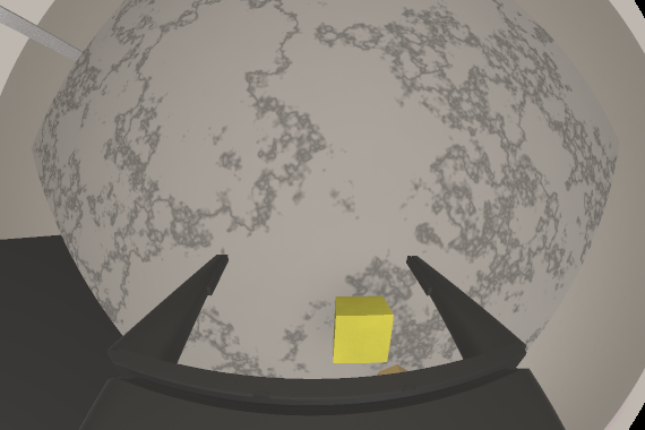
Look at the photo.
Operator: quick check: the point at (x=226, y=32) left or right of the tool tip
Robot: left
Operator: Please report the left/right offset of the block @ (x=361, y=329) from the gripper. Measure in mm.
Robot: 34 millimetres to the right
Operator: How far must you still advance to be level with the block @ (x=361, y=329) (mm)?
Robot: 14 millimetres
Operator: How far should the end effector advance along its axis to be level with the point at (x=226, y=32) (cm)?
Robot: 16.1 centimetres
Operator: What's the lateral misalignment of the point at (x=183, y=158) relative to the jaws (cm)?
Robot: 12.3 centimetres to the left
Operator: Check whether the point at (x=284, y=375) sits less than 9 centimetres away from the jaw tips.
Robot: no
